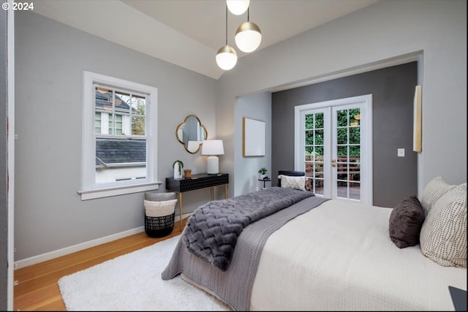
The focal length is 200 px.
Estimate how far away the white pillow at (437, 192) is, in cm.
134.7
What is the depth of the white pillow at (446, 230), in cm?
96.8
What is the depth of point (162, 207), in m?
2.51
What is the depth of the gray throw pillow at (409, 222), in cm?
115.7
